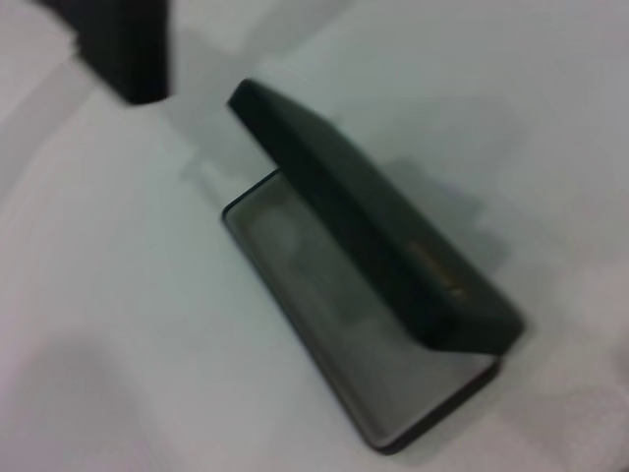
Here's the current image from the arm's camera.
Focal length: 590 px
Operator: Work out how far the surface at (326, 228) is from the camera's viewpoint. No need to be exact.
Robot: 22 centimetres
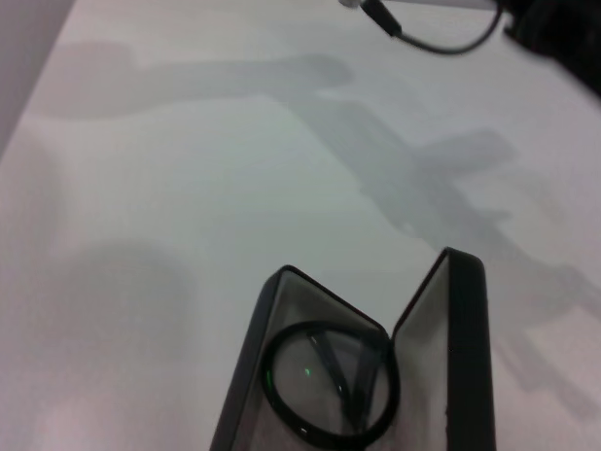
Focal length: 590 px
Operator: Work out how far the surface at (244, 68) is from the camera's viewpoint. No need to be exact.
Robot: 47 centimetres
